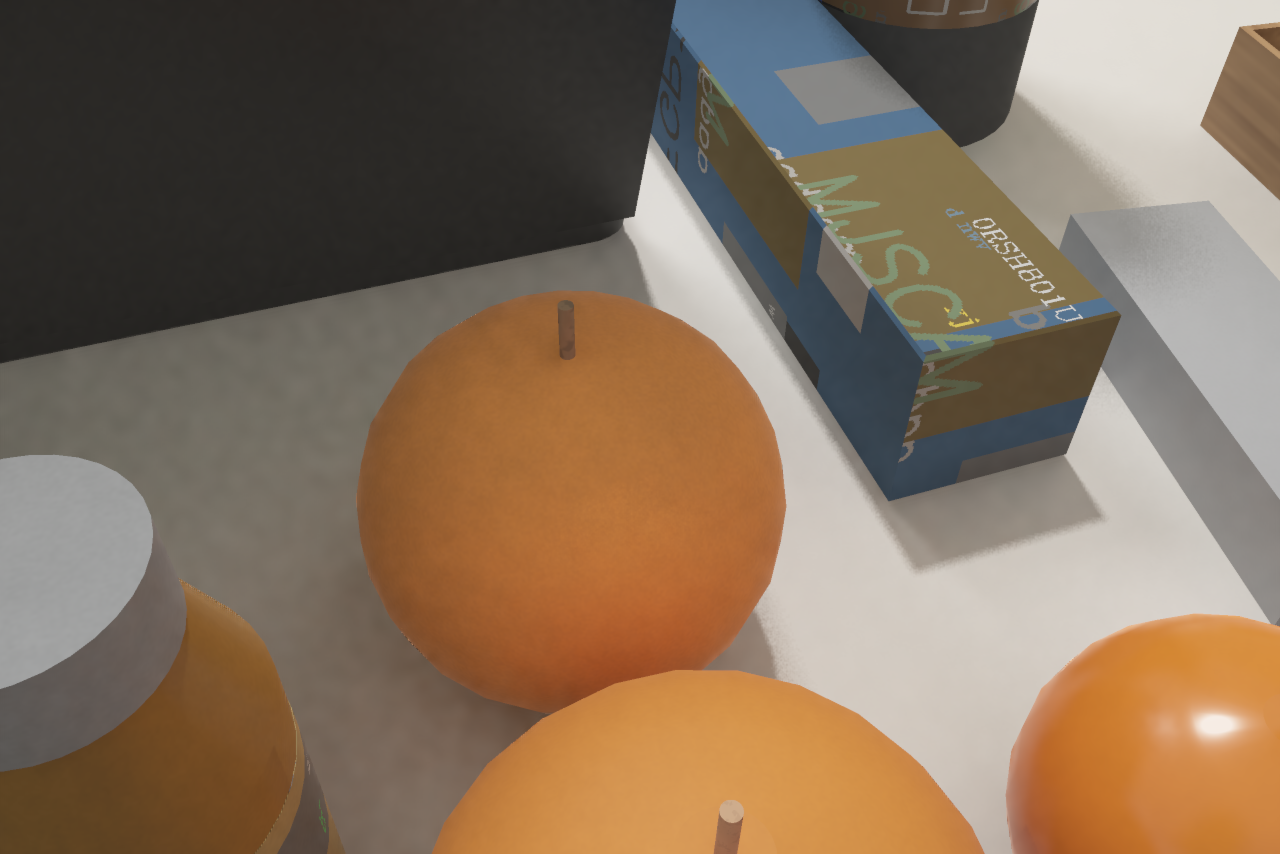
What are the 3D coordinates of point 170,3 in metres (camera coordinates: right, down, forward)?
(-0.084, -0.076, 0.212)

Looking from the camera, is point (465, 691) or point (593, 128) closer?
point (465, 691)

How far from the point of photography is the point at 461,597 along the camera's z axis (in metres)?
0.180

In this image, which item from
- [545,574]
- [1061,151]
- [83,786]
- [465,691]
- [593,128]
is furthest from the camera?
[1061,151]

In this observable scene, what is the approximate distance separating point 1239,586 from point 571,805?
172mm

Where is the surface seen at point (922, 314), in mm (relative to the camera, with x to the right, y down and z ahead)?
(57, -23, 238)

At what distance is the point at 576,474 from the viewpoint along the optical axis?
17.6 centimetres

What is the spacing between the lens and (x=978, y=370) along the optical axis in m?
0.237

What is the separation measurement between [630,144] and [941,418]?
0.105 m

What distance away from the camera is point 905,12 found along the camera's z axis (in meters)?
0.326

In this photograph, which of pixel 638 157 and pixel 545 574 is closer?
pixel 545 574

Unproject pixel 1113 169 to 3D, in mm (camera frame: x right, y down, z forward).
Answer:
(141, -77, 353)

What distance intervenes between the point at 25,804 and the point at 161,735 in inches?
0.54

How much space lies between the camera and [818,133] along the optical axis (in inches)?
11.20

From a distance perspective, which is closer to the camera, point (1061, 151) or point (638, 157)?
point (638, 157)

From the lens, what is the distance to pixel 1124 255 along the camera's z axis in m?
0.285

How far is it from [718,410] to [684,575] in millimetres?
27

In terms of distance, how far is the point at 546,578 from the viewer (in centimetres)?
17.6

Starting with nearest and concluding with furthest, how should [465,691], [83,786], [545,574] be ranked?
[83,786] < [545,574] < [465,691]

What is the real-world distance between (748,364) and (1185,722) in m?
0.149

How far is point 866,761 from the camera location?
142mm

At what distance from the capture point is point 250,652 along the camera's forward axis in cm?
14.0

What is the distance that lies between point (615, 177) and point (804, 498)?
9.9 cm
